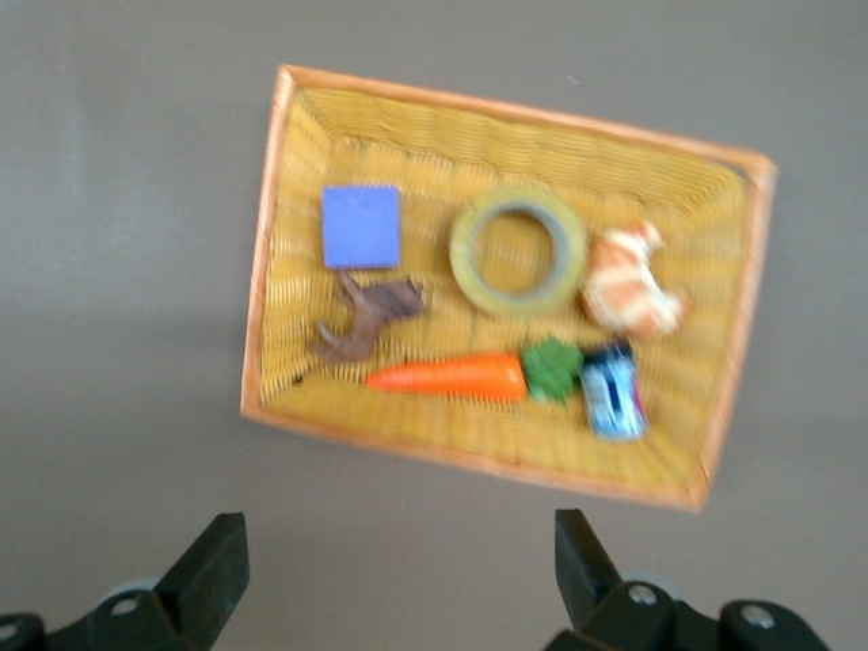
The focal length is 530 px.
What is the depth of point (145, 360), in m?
0.491
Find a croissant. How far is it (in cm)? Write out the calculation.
Pixel: (621, 297)
Edges: (606, 232), (649, 336)
Apparent size = √((649 - 606)² + (336 - 232)²) = 113 px
Real size ≈ 9.5 cm
Depth = focal length · real size / apparent size = 530 · 9.5 / 113 = 44.6 cm
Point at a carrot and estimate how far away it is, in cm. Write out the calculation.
Pixel: (478, 376)
Edges: (392, 367), (523, 378)
Apparent size = √((523 - 392)² + (378 - 367)²) = 131 px
Real size ≈ 11.7 cm
Depth = focal length · real size / apparent size = 530 · 11.7 / 131 = 47.3 cm
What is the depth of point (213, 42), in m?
0.467
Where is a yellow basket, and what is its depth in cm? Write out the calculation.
Pixel: (342, 129)
Edges: (256, 245), (748, 334)
Apparent size = √((748 - 256)² + (334 - 245)²) = 500 px
Real size ≈ 39.8 cm
Depth = focal length · real size / apparent size = 530 · 39.8 / 500 = 42.2 cm
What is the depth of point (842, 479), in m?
0.481
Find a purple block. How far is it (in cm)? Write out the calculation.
Pixel: (360, 213)
Edges: (360, 186), (360, 267)
Apparent size = 267 - 186 = 81 px
Real size ≈ 6.4 cm
Depth = focal length · real size / apparent size = 530 · 6.4 / 81 = 41.9 cm
